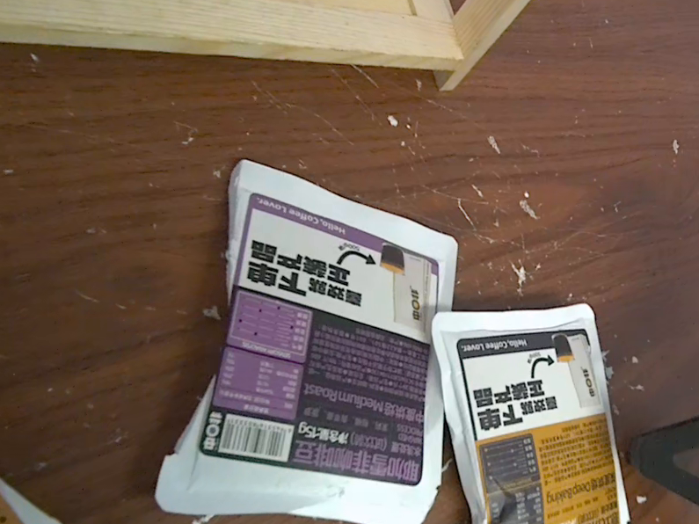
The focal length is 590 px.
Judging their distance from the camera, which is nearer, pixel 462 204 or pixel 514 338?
pixel 514 338

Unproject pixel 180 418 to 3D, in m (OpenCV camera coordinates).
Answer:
(-0.052, 0.050, 0.215)

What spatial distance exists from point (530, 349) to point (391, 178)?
9.6cm

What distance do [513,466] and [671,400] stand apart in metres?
0.14

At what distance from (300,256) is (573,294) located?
150 mm

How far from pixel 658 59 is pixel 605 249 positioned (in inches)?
6.62

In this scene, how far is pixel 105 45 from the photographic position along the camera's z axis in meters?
0.23

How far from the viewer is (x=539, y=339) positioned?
255 mm

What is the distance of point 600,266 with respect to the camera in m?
0.31

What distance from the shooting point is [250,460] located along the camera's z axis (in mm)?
204

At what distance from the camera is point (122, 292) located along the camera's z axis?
0.22m

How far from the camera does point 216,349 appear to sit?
0.743ft

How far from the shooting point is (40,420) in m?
0.20

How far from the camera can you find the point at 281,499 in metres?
0.21

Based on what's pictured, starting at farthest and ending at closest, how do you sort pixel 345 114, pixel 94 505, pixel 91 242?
pixel 345 114, pixel 91 242, pixel 94 505

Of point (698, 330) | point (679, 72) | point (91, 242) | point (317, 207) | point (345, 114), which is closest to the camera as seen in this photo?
point (91, 242)

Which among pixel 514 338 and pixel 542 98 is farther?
pixel 542 98

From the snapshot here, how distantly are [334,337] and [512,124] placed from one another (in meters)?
0.16

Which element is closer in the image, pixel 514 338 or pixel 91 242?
pixel 91 242

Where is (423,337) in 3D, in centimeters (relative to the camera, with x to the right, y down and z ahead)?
(3.1, 3.0, 24.3)

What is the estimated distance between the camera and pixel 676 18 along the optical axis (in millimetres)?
421

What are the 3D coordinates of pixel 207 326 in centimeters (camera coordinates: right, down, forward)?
(-4.6, 2.2, 22.8)

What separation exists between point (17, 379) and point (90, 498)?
3.9cm
